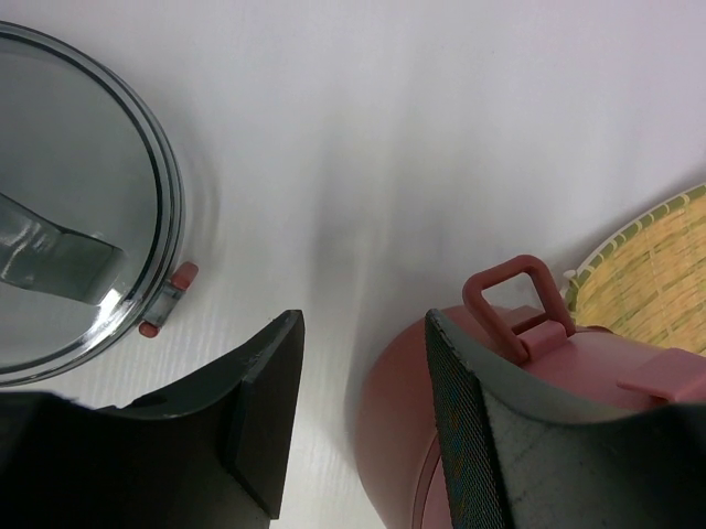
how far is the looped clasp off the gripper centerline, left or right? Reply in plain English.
4.1 in to the right, approximately.
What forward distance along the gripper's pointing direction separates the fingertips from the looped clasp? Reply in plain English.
Roughly 3.6 in ahead of the tips.
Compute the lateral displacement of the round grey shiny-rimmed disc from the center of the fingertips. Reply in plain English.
4.7 in to the left or so.
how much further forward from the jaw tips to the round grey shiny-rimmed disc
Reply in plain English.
Estimated 1.9 in.
